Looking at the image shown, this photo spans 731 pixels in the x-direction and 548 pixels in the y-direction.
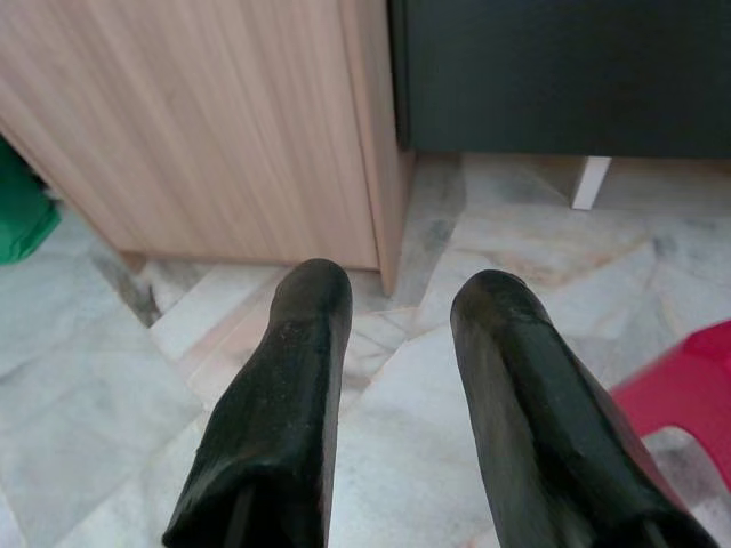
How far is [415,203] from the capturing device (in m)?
1.033

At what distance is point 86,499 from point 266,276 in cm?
48.2

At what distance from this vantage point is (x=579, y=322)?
0.821m

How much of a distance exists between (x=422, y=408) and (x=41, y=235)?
0.975 metres

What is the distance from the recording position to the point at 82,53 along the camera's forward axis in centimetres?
55.8

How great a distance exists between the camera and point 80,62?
0.571m

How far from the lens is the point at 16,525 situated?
718 millimetres

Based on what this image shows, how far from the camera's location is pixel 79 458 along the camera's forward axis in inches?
30.33

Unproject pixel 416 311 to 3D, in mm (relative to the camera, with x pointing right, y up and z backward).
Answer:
(85, -66, -872)

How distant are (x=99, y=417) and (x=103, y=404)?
0.076 feet

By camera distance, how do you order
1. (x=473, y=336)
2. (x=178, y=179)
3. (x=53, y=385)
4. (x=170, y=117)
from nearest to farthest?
1. (x=473, y=336)
2. (x=170, y=117)
3. (x=178, y=179)
4. (x=53, y=385)

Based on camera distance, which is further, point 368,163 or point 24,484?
point 24,484

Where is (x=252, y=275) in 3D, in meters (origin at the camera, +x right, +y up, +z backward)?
(-0.244, 0.001, -0.954)

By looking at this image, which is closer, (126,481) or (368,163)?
(368,163)

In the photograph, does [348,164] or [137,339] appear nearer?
[348,164]

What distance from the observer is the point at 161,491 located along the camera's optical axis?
72.4 cm

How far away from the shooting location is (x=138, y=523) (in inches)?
27.55

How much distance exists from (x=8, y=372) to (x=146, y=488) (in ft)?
1.331

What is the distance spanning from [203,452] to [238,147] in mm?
642

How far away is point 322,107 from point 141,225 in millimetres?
470

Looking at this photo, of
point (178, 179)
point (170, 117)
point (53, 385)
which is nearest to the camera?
point (170, 117)

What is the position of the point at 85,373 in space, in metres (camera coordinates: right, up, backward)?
(-0.541, -0.185, -0.862)

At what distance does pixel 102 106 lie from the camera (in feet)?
2.048
